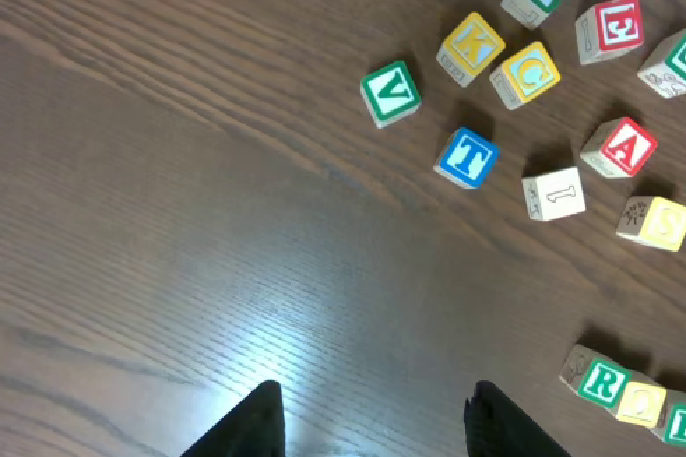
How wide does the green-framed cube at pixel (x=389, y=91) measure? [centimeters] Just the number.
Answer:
3.4
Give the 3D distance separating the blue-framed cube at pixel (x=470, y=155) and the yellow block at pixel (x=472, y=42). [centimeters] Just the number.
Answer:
7.1
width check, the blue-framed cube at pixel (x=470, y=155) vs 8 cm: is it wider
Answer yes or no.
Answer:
no
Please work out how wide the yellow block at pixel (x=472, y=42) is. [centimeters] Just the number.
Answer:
3.1
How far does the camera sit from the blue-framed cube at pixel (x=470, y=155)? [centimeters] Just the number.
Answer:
29.4
